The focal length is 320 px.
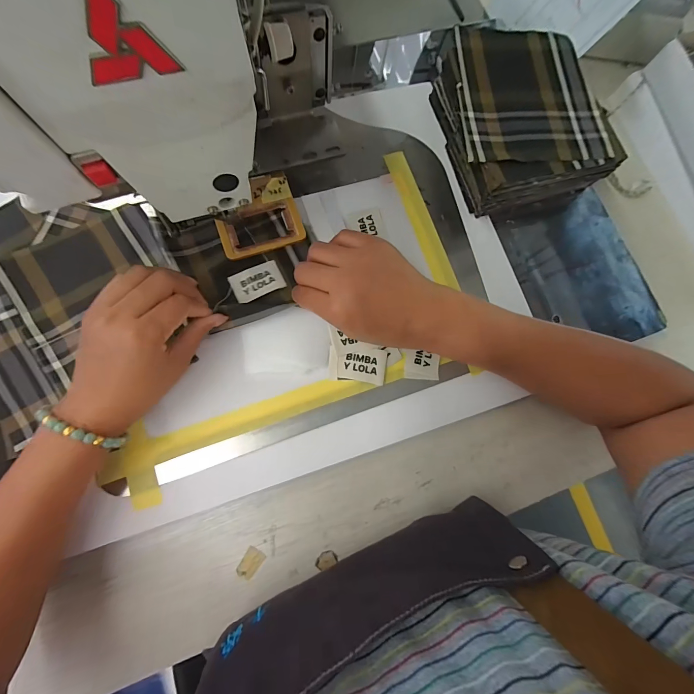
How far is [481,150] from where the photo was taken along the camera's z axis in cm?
31.3

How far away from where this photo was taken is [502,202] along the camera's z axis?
34.2 centimetres

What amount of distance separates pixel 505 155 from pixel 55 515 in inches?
19.08

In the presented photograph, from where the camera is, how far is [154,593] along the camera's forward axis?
0.279 meters

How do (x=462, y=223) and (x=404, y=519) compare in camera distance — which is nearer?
(x=404, y=519)

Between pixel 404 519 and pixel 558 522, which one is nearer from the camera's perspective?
pixel 404 519

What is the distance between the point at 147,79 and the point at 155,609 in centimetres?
38.3

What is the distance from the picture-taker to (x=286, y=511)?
304 millimetres

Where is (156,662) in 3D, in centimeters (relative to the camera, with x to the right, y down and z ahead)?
(-16.0, 26.5, 26.5)

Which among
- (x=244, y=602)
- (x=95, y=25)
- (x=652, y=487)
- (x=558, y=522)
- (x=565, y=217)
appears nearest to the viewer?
(x=95, y=25)

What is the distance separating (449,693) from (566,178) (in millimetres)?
425

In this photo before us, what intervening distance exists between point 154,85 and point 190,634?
0.393 meters

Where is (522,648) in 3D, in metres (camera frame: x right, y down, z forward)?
(0.094, 0.162, 0.170)

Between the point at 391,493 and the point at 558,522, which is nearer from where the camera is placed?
the point at 391,493

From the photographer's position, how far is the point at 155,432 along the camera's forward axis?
28.6cm

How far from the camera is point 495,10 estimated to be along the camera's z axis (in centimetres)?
43.9

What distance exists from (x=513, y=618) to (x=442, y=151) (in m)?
0.430

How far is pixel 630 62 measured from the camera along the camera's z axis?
0.441 m

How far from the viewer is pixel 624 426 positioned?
26.7 centimetres

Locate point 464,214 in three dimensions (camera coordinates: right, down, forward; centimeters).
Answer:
(13.3, -15.0, 35.8)

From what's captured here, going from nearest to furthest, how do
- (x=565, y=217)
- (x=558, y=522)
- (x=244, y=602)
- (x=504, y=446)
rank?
(x=244, y=602)
(x=504, y=446)
(x=565, y=217)
(x=558, y=522)

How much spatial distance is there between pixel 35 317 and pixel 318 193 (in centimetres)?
29.9

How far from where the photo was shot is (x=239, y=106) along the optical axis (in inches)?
6.76
